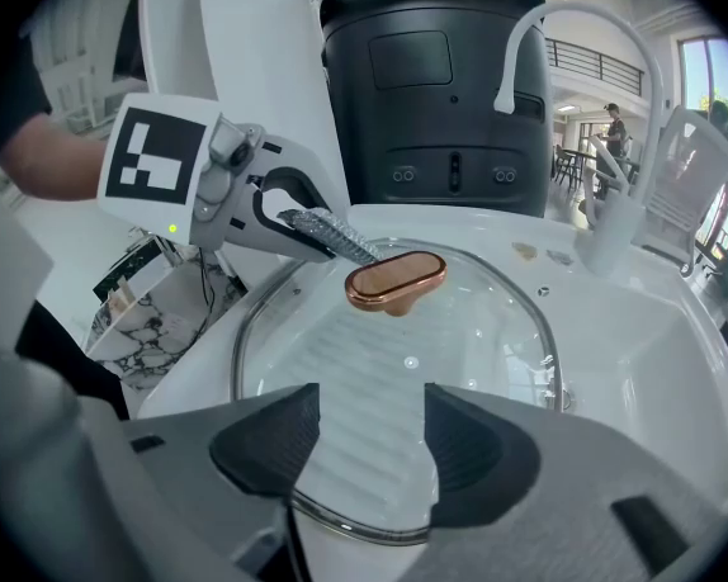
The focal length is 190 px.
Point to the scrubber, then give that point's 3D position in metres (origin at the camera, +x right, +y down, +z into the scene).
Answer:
(332,237), at (-0.023, -0.039, 0.135)

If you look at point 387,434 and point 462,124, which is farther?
point 462,124

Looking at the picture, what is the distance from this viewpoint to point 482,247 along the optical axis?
0.785ft

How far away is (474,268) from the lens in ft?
0.75

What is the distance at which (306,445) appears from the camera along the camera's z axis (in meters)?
0.08

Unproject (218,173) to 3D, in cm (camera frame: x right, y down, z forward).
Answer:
(-10.3, -8.2, 10.4)

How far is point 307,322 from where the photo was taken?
0.738 feet

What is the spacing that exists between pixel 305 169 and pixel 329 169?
23.7 cm

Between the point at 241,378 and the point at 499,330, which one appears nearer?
the point at 241,378

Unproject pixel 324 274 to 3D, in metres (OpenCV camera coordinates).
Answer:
(-0.054, -0.022, 0.255)

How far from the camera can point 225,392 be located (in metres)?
0.14

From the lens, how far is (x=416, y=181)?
39.1 centimetres

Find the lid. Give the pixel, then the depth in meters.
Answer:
[455, 353], 0.184 meters

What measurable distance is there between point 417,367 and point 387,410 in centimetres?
5.4

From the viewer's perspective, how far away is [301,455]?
74 millimetres

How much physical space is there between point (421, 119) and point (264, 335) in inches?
18.37

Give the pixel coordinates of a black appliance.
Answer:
(436, 88)

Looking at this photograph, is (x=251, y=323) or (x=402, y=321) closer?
(x=251, y=323)

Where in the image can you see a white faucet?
(656, 98)

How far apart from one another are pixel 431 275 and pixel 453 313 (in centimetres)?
12.1

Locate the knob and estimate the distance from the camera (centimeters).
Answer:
[397, 283], 12.0 centimeters

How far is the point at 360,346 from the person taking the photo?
0.21 meters
